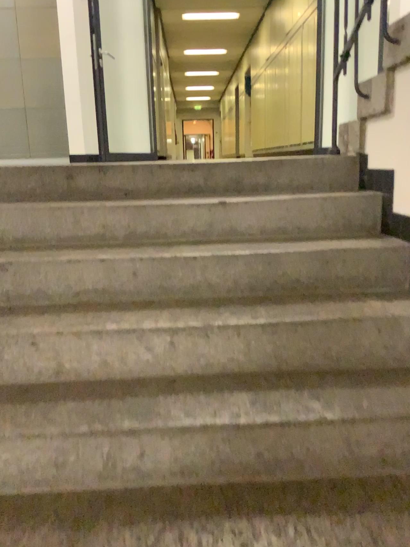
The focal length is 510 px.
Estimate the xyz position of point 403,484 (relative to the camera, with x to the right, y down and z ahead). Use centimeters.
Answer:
(49, 52, 125)

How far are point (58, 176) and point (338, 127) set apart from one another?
4.36 feet

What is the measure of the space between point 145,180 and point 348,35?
3.42ft

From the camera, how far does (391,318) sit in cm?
160

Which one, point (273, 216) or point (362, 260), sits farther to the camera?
point (273, 216)

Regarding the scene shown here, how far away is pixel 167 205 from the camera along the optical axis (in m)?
2.02

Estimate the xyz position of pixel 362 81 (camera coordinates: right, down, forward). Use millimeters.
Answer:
(635, -772, 2046)

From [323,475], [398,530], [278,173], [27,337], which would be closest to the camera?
[398,530]

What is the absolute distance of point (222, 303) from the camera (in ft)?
5.75

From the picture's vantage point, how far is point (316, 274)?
5.98 ft

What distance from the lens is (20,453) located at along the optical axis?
1284mm

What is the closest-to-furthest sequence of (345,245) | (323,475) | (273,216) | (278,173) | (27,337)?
(323,475) → (27,337) → (345,245) → (273,216) → (278,173)

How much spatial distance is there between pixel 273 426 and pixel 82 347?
24.1 inches

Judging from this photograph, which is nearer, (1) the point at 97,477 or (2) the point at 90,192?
(1) the point at 97,477

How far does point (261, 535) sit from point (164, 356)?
0.58 metres

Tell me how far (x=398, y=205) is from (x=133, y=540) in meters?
1.43

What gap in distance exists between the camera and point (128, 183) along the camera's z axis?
2.19 meters

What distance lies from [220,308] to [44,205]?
37.1 inches

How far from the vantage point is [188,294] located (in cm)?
181

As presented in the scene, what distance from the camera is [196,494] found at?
118 centimetres

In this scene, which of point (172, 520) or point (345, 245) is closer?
point (172, 520)

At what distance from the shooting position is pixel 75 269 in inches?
72.1

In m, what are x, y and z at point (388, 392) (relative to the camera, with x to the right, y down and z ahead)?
(0.51, 0.33, 1.41)
